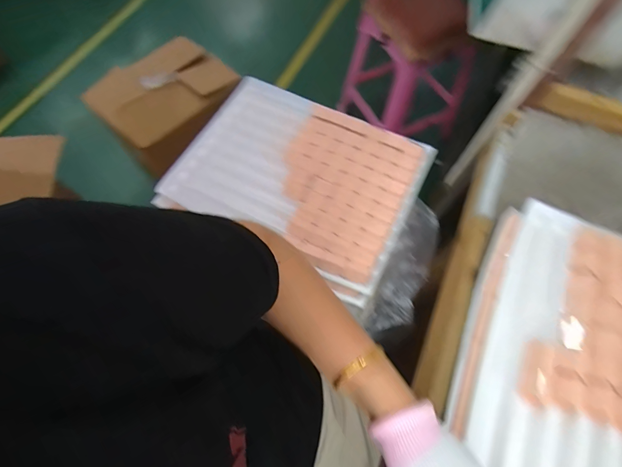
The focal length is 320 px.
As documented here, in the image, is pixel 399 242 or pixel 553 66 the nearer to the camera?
pixel 553 66

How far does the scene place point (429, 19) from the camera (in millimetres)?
1179

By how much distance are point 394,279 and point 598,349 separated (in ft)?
1.06

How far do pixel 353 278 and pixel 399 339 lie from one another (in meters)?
0.24

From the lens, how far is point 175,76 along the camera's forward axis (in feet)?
3.86

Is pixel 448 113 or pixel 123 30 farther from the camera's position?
pixel 123 30

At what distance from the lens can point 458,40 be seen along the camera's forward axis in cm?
104.3

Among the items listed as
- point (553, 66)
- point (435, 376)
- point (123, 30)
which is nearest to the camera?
point (435, 376)

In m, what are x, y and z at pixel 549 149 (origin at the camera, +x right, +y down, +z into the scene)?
(0.405, -0.142, 0.546)

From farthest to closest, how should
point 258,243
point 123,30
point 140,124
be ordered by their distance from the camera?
point 123,30 → point 140,124 → point 258,243

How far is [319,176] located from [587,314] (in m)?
0.41

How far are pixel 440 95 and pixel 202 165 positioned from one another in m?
0.97

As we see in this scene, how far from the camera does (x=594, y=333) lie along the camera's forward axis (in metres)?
0.36

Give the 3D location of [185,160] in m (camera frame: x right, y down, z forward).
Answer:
(-0.230, -0.134, 0.593)

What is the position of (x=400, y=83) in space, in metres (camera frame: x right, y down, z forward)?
(0.311, -0.520, 1.115)

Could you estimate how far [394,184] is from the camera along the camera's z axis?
0.56m

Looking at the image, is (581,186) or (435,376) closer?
(435,376)

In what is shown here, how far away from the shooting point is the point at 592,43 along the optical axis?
460 millimetres

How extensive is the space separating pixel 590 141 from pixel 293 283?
573 millimetres

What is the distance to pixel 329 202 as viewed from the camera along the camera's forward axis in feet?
1.78

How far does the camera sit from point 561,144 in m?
0.55

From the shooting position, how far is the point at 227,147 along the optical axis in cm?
62.5

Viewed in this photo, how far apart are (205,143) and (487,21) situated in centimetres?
50.3
